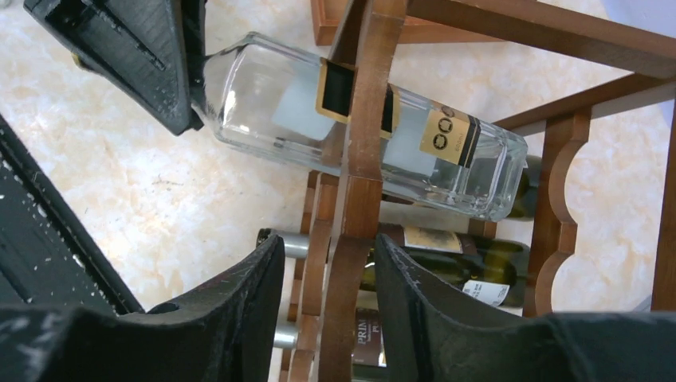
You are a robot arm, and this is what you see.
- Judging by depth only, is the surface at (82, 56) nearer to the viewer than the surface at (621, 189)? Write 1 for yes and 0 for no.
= 1
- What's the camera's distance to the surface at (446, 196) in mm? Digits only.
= 225
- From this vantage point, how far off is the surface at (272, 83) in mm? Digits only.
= 186
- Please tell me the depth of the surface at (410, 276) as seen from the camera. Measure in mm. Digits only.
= 96
